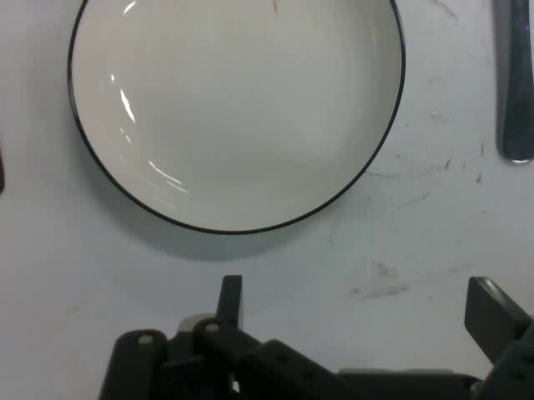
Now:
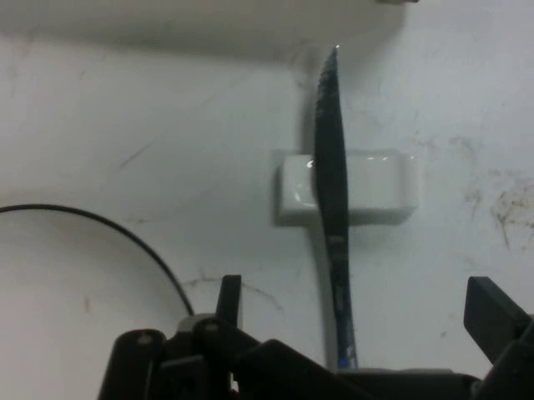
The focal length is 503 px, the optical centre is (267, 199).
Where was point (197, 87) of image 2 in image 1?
out of view
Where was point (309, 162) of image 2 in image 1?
out of view
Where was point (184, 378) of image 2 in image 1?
on the gripper
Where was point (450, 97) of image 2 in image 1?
out of view
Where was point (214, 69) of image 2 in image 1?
out of view
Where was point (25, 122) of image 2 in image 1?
out of view
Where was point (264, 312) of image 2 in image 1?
[435, 20]
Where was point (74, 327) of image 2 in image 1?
[264, 33]
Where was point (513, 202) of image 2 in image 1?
out of view
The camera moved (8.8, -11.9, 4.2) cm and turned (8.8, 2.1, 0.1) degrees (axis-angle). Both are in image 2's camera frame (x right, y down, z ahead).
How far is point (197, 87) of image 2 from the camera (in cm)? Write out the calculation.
Same point in image 1: out of view, so can't triangulate
Depth by eye ≈ 30.2 cm
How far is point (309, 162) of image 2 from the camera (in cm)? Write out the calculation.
Same point in image 1: out of view, so can't triangulate
Depth by eye ≈ 27.0 cm
